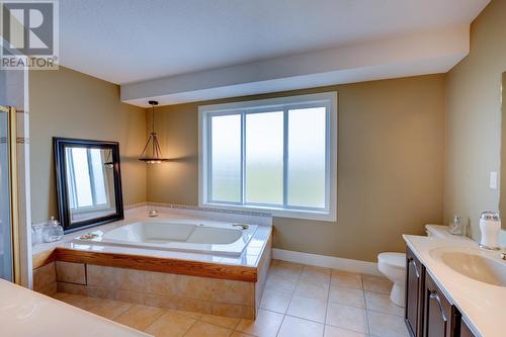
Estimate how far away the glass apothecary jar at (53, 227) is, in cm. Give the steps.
Endpoints: (52, 216), (52, 241)
Physical size ≈ 28.4 cm
Apparent size = 241 − 216 = 25 px
Focal length ≈ 220 px
Distance = focal length × physical size ÷ apparent size = 220 × 28.4 ÷ 25 = 249.9 cm
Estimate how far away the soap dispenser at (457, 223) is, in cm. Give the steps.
Endpoints: (456, 214), (456, 235)
Physical size ≈ 18.6 cm
Apparent size = 235 − 214 = 21 px
Distance = focal length × physical size ÷ apparent size = 220 × 18.6 ÷ 21 = 194.9 cm
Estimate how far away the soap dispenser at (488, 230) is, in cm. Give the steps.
Endpoints: (490, 211), (490, 249)
Physical size ≈ 25.3 cm
Apparent size = 249 − 211 = 38 px
Distance = focal length × physical size ÷ apparent size = 220 × 25.3 ÷ 38 = 146.5 cm
